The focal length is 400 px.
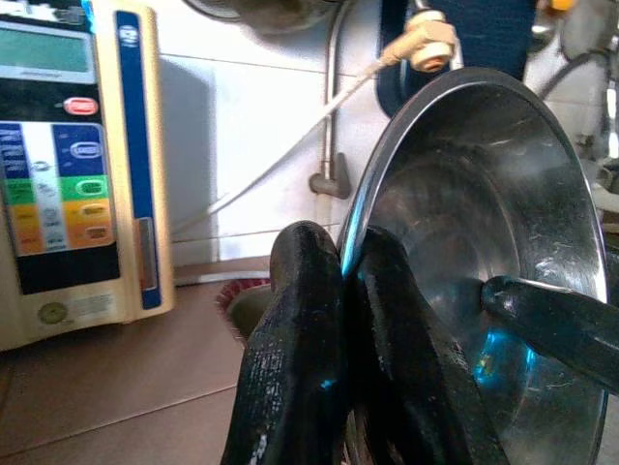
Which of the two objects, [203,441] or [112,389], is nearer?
[203,441]

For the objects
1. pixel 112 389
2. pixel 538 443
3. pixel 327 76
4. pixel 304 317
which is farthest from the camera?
pixel 327 76

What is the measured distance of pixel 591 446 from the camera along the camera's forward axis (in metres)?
0.159

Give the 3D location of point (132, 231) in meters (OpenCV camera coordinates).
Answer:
(-0.157, -0.001, 0.334)

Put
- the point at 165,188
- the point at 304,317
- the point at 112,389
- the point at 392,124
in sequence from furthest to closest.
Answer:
the point at 165,188
the point at 112,389
the point at 392,124
the point at 304,317

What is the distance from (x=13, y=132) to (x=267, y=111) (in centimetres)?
32.7

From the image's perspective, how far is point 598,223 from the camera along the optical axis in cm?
18.6

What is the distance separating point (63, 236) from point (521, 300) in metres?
0.319

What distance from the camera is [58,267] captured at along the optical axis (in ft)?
1.011

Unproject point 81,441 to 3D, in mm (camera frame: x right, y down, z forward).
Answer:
(-152, 137, 253)

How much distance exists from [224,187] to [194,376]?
28.6cm

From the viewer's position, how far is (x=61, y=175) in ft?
0.962

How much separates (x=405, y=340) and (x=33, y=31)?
32.6 centimetres

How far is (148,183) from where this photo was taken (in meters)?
0.332

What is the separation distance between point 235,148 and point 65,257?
0.279 metres

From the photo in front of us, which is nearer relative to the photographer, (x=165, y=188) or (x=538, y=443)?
(x=538, y=443)

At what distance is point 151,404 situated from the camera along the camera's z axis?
28.8cm

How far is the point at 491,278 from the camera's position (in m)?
0.167

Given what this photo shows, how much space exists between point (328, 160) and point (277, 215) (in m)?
0.114

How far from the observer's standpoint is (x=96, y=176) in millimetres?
307

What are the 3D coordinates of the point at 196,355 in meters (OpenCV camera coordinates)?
(-0.106, 0.111, 0.349)

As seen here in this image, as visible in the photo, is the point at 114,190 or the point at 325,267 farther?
the point at 114,190

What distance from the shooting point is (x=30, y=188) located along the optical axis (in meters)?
0.284
